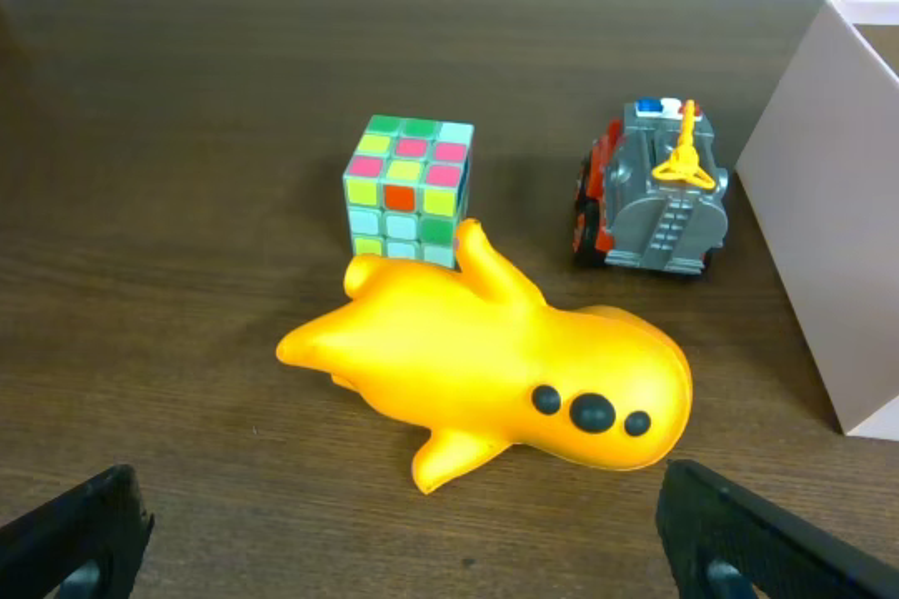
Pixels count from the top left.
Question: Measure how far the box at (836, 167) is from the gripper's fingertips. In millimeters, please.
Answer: 257 mm

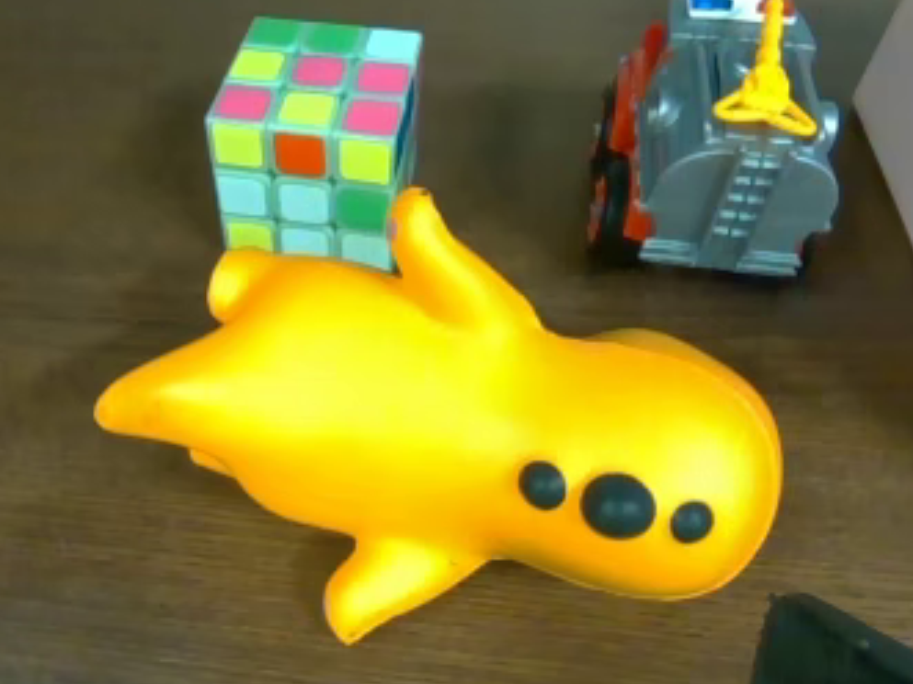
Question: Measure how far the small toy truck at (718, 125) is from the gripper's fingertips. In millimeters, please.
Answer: 186 mm

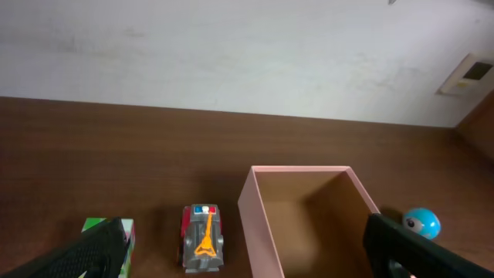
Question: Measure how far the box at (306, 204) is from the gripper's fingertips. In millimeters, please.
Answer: 417 mm

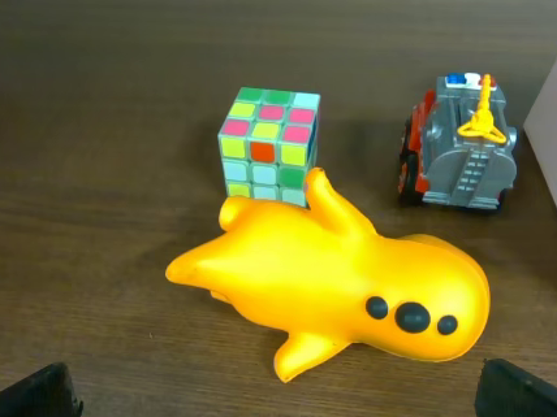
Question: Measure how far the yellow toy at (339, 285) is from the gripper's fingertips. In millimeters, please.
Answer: 96 mm

